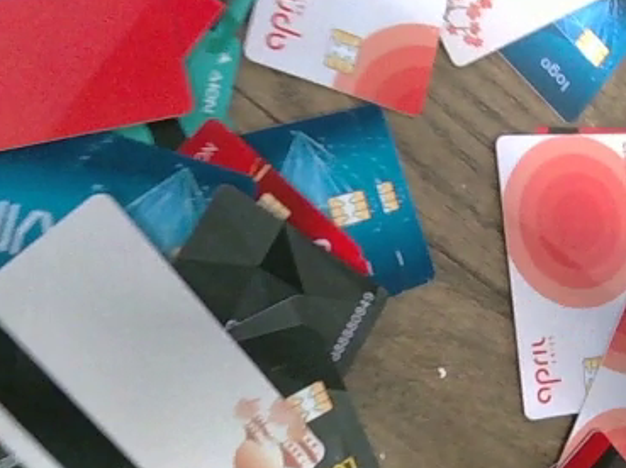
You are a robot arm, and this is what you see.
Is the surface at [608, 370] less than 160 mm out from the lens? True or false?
False.
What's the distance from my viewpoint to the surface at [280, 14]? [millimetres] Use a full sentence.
Judging by eye, the surface at [280, 14] is 189 mm from the camera.
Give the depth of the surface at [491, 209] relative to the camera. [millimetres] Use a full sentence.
The distance from the camera to the surface at [491, 209] is 202 mm.
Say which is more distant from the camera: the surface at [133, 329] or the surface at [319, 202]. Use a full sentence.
Seen from the camera, of the surface at [133, 329] and the surface at [319, 202] the further one is the surface at [319, 202].
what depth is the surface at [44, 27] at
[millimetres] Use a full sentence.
The estimated depth of the surface at [44, 27] from the camera is 164 mm.
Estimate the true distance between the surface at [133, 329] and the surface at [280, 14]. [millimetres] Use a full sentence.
The surface at [133, 329] and the surface at [280, 14] are 96 mm apart.
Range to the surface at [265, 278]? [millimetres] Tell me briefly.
The surface at [265, 278] sits 166 mm from the camera.
